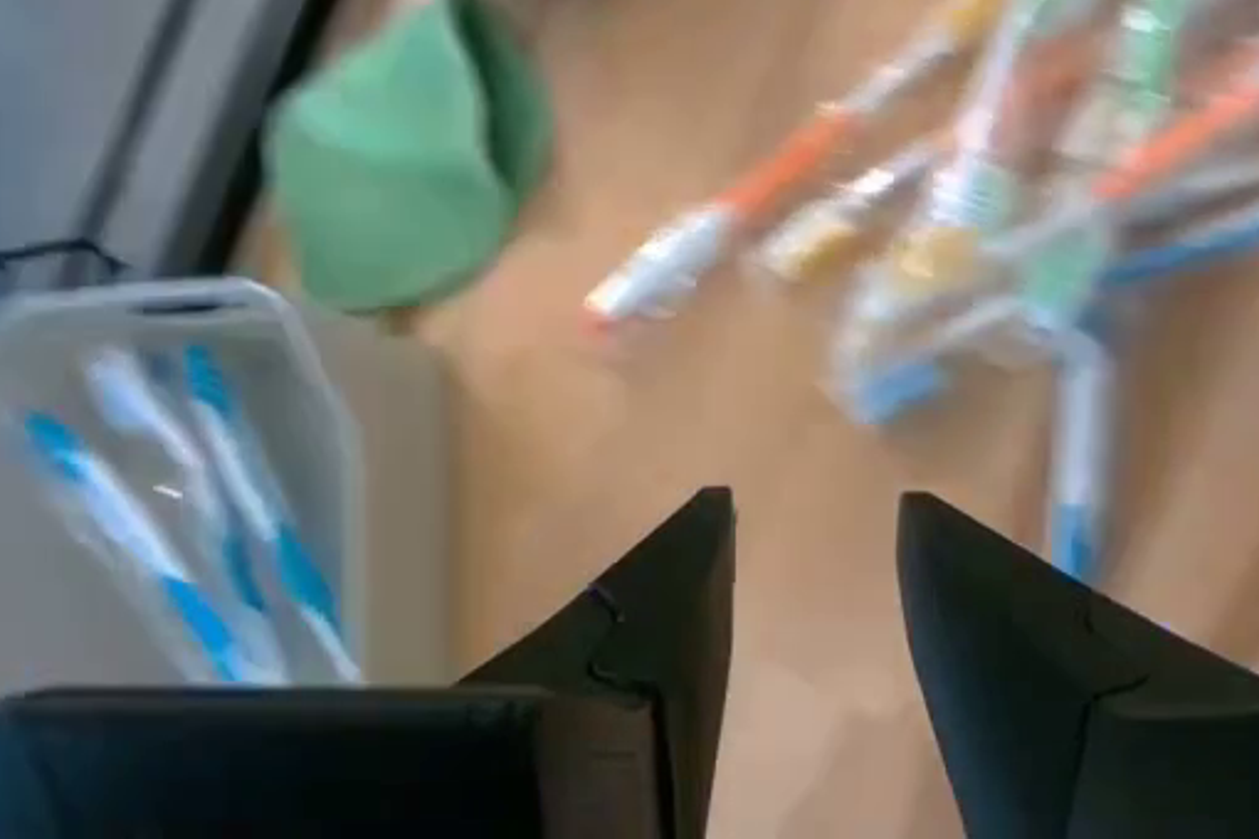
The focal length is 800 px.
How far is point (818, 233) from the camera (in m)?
0.260
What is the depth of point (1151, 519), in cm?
23.7
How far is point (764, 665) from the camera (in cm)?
26.6
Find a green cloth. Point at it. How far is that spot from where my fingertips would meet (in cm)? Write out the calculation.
Where the fingertips would meet: pixel (814, 541), depth ≈ 11.0 cm
Green cloth: pixel (408, 136), depth ≈ 29.5 cm
Ahead = object depth − fingertip depth = 29.5 − 11.0 = 18.5 cm
Right of the fingertips ≈ -13.3 cm
Down from the fingertips ≈ -11.7 cm
Distance = √(ahead² + right² + down²) = √(18.5² + (-13.3)² + (-11.7)²) = 25.6 cm
